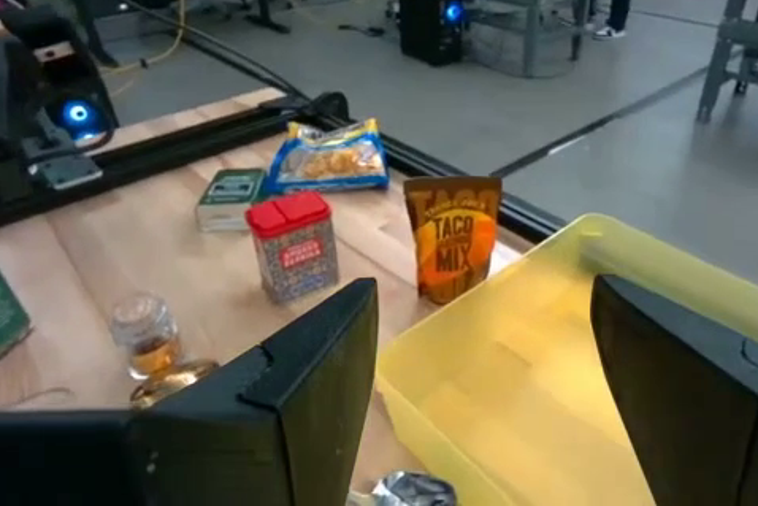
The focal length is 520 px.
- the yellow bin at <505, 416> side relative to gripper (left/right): Right
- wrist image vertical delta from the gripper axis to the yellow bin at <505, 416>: Down by 8.1 inches
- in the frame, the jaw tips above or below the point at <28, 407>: Above
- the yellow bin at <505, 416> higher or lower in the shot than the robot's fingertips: Lower
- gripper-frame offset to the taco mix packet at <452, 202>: Left by 0.3 inches, down by 3.1 inches, forward by 11.5 inches
